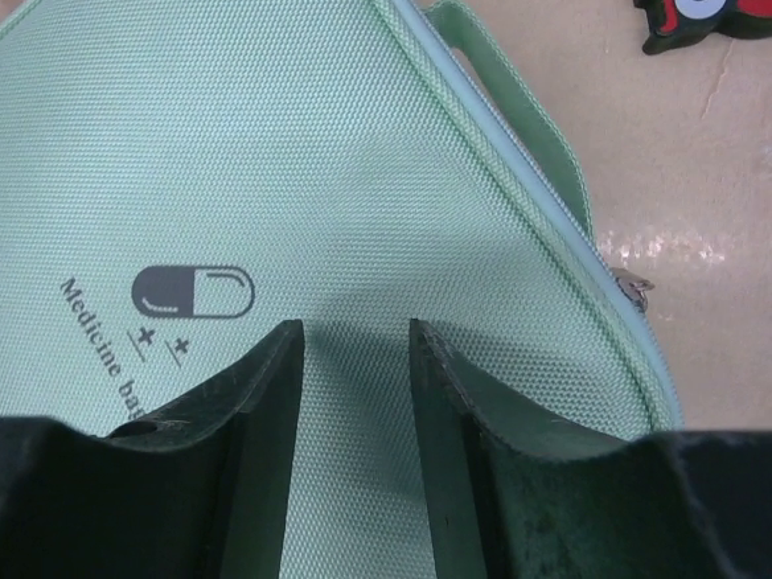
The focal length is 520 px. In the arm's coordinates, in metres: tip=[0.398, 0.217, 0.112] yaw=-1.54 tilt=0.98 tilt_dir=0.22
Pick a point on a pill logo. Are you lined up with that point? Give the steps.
Pill logo: pixel (165, 291)
Spot straight below the gripper: (355, 332)
Offset right in the picture ≈ -0.062 m
Offset up in the picture ≈ 0.013 m
Picture right, in the arm's axes = (cos(yaw), sin(yaw)) = (cos(-1.54), sin(-1.54)) = (0.031, -1.000)
Picture up, in the arm's axes = (-sin(yaw), cos(yaw)) = (1.000, 0.031)
Move = offset right · picture right + offset up · picture up = -0.062 · (0.031, -1.000) + 0.013 · (1.000, 0.031) = (0.011, 0.062) m
Target = tip + move = (0.398, 0.217) + (0.011, 0.062) = (0.409, 0.279) m
Length of the move = √(0.011² + 0.062²) = 0.063 m
Lined up (within 0.02 m)? 0.063 ≥ 0.02, so no
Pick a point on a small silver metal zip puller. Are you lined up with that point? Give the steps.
Small silver metal zip puller: pixel (637, 284)
Spot straight below the gripper: (355, 332)
Offset right in the picture ≈ 0.095 m
Offset up in the picture ≈ 0.017 m
Picture right, in the arm's axes = (cos(yaw), sin(yaw)) = (cos(-1.54), sin(-1.54)) = (0.031, -1.000)
Picture up, in the arm's axes = (-sin(yaw), cos(yaw)) = (1.000, 0.031)
Move = offset right · picture right + offset up · picture up = 0.095 · (0.031, -1.000) + 0.017 · (1.000, 0.031) = (0.020, -0.094) m
Target = tip + move = (0.398, 0.217) + (0.020, -0.094) = (0.418, 0.123) m
Length of the move = √(0.020² + (-0.094)²) = 0.096 m
Lined up (within 0.02 m)? 0.096 ≥ 0.02, so no
